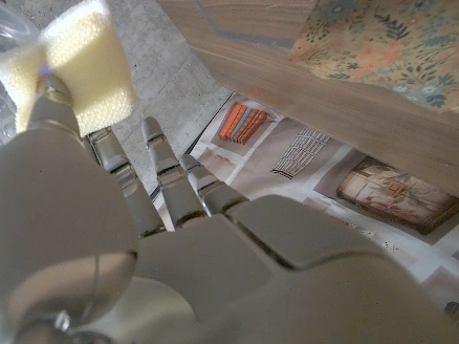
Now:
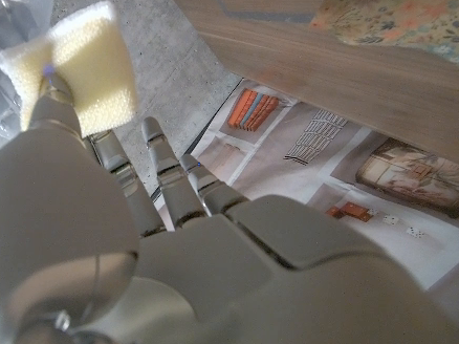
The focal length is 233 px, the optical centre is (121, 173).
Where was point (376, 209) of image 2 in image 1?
[355, 223]
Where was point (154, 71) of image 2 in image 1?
[148, 83]
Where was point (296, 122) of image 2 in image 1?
[282, 136]
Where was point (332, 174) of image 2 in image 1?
[315, 189]
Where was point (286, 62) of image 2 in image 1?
[273, 81]
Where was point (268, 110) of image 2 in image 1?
[257, 124]
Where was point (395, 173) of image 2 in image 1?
[372, 190]
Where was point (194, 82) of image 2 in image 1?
[187, 94]
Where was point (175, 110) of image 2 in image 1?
[168, 121]
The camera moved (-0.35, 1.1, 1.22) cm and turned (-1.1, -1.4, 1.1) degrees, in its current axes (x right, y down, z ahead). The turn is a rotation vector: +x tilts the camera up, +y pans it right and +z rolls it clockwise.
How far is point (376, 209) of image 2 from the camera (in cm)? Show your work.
Match in image 1: (355, 223)
Lens distortion: small
With the camera's turn undone = (355, 223) rotated by (1.1, 1.4, -1.1) degrees = (367, 215)
Disparity in x = 367 − 376 = -9 px, too small to triangulate
Estimated depth ≈ 39.2 cm
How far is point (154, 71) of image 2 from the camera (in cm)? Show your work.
Match in image 1: (148, 83)
Lens distortion: small, but non-square pixels can throw off triangulation
Estimated depth ≈ 74.9 cm
